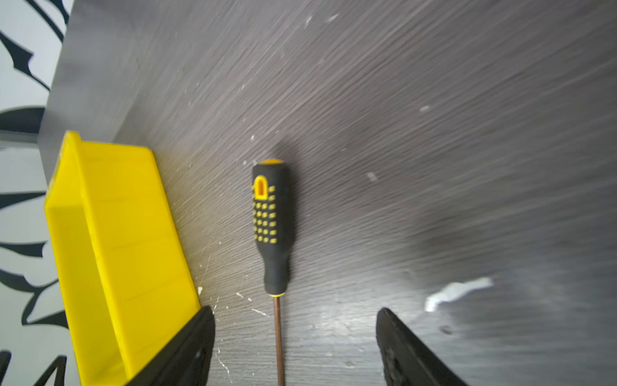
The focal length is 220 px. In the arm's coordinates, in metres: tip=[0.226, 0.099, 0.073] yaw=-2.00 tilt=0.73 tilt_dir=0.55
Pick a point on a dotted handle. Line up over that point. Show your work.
Dotted handle: pixel (272, 217)
Where the gripper would land: (352, 264)
Offset right in the image: about -0.046 m
Offset up in the image: about 0.028 m
Image right, in the arm's axes = (cos(yaw), sin(yaw)) = (cos(-2.00), sin(-2.00)) = (-0.416, -0.909)
Image up, in the arm's axes = (-sin(yaw), cos(yaw)) = (0.909, -0.416)
Move = offset right * image right + offset up * image up = -0.046 * (-0.416, -0.909) + 0.028 * (0.909, -0.416) = (0.045, 0.030) m
Goal = tip + move = (0.226, 0.099) + (0.045, 0.030) = (0.271, 0.129) m
Length of the move = sqrt(0.045^2 + 0.030^2) = 0.054 m
Lined up already (within 0.02 m)? 0.054 >= 0.02, so no
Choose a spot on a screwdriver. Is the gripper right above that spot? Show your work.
Screwdriver: pixel (275, 272)
Where the gripper would land: (352, 264)
Offset right in the image: about -0.052 m
Offset up in the image: about -0.012 m
Image right, in the arm's axes = (cos(yaw), sin(yaw)) = (cos(-2.00), sin(-2.00)) = (-0.416, -0.909)
Image up, in the arm's axes = (-sin(yaw), cos(yaw)) = (0.909, -0.416)
Move = offset right * image right + offset up * image up = -0.052 * (-0.416, -0.909) + (-0.012) * (0.909, -0.416) = (0.011, 0.052) m
Goal = tip + move = (0.226, 0.099) + (0.011, 0.052) = (0.237, 0.151) m
Length of the move = sqrt(0.011^2 + 0.052^2) = 0.053 m
Lined up (within 0.02 m)? 0.053 >= 0.02, so no
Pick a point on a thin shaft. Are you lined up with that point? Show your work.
Thin shaft: pixel (279, 341)
Where the gripper would land: (352, 264)
Offset right in the image: about -0.059 m
Offset up in the image: about -0.073 m
Image right, in the arm's axes = (cos(yaw), sin(yaw)) = (cos(-2.00), sin(-2.00)) = (-0.416, -0.909)
Image up, in the arm's axes = (-sin(yaw), cos(yaw)) = (0.909, -0.416)
Move = offset right * image right + offset up * image up = -0.059 * (-0.416, -0.909) + (-0.073) * (0.909, -0.416) = (-0.042, 0.084) m
Goal = tip + move = (0.226, 0.099) + (-0.042, 0.084) = (0.184, 0.183) m
Length of the move = sqrt((-0.042)^2 + 0.084^2) = 0.094 m
Lined up (within 0.02 m)? 0.094 >= 0.02, so no
